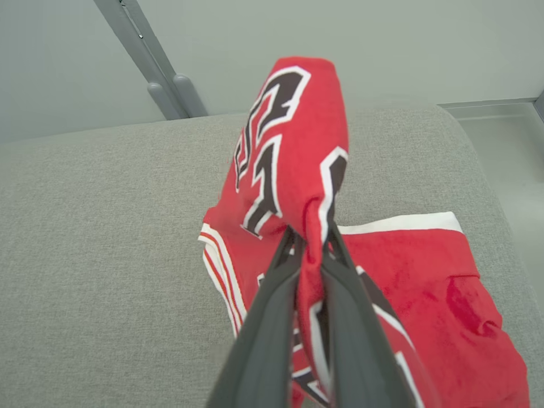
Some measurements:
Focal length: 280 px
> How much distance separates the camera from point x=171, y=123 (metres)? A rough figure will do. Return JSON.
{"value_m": 0.45}
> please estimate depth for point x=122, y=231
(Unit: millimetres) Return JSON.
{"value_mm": 334}
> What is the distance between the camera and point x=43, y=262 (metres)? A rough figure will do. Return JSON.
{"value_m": 0.33}
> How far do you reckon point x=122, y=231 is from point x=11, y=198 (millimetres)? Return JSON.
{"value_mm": 193}
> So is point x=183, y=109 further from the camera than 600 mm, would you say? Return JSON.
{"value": true}
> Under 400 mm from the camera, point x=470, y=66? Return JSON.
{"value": false}
